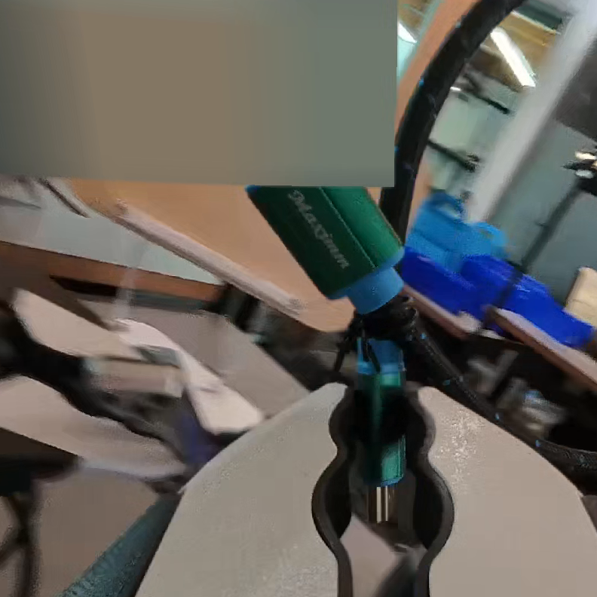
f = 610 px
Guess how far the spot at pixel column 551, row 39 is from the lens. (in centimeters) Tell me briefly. 423.4 centimetres from the camera.
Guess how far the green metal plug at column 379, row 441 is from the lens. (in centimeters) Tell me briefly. 12.5 centimetres from the camera.
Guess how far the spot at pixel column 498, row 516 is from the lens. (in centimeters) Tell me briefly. 8.2 centimetres from the camera.
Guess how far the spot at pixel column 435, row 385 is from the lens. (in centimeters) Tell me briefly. 13.1 centimetres from the camera.
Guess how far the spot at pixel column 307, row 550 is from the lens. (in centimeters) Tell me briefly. 8.0 centimetres from the camera.
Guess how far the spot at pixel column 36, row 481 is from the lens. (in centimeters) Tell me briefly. 26.5 centimetres from the camera.
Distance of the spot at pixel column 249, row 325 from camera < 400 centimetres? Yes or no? yes
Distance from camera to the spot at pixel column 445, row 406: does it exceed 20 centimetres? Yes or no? no
